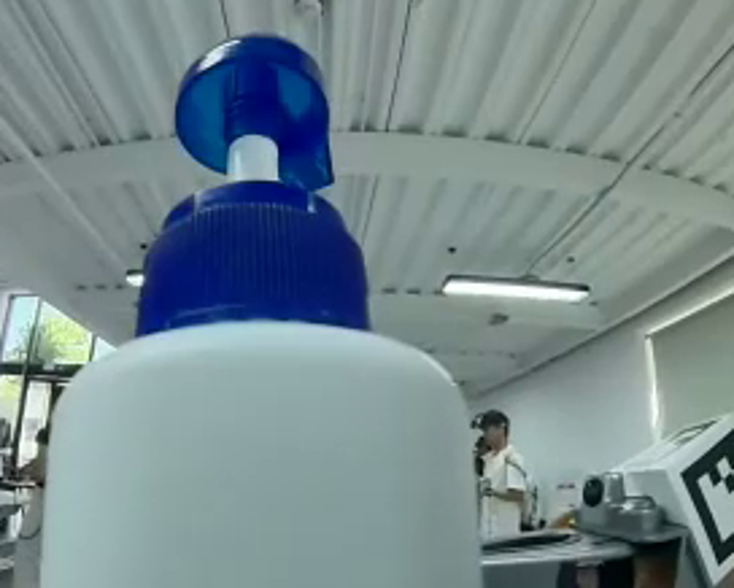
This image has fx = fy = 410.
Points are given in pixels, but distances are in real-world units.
Distance (the point at (419, 184), the point at (120, 76)) ... 1.78 metres
the point at (546, 120) camera distance ... 2.17 metres
real distance the point at (495, 373) to the point at (111, 233) ... 5.01 metres
the point at (495, 373) distance from viewpoint ... 5.71 metres
the point at (120, 76) observed depth ... 1.67 metres
farther of the point at (85, 133) and the point at (419, 184) ... the point at (419, 184)
